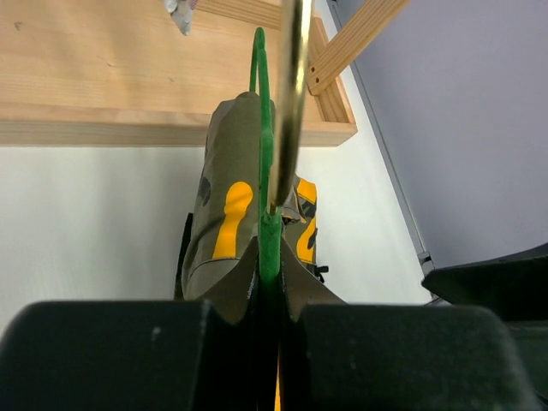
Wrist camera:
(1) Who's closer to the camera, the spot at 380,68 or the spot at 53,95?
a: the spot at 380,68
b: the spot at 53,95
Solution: b
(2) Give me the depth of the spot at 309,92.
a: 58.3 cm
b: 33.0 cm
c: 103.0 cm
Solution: a
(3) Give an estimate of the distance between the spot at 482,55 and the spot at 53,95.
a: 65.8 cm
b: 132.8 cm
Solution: a
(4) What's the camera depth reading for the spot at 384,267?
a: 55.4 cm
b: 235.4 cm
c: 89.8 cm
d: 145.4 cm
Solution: a
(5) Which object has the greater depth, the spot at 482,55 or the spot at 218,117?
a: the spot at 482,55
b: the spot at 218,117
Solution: a
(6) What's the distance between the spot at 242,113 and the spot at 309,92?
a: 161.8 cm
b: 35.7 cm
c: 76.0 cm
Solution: b
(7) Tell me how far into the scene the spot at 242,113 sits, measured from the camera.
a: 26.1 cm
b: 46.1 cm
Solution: a
